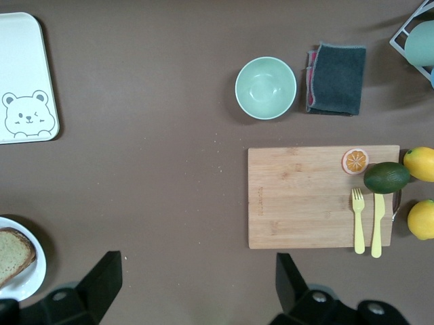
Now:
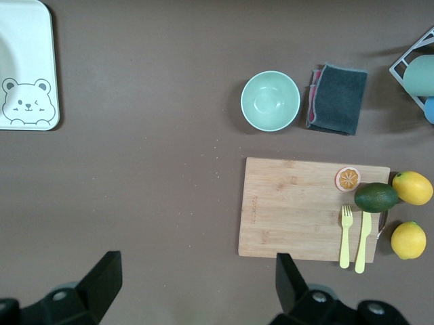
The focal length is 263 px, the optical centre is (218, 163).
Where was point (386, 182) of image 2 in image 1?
[396, 161]
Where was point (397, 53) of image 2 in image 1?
[397, 23]
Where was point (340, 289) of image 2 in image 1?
[357, 275]
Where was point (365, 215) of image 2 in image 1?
[377, 197]
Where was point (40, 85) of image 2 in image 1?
[37, 96]
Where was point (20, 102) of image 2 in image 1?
[20, 115]
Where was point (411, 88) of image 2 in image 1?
[414, 58]
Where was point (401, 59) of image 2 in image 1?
[402, 30]
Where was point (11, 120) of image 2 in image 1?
[14, 134]
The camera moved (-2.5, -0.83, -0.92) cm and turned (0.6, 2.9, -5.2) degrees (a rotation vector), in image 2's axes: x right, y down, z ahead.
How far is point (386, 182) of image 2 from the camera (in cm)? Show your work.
Same point in image 1: (396, 161)
Lens distortion: small
With the camera's turn undone = (396, 161) rotated by (-0.6, -2.9, 5.2) degrees = (377, 179)
Disparity in x = 377 − 386 = -9 px, too small to triangulate
Depth ≈ 59.4 cm
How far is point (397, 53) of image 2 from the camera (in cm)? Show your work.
Same point in image 1: (397, 23)
Lens distortion: small
With the camera's turn undone = (397, 23) rotated by (-0.6, -2.9, 5.2) degrees = (389, 47)
Disparity in x = 389 − 397 = -8 px, too small to triangulate
Depth ≈ 56.0 cm
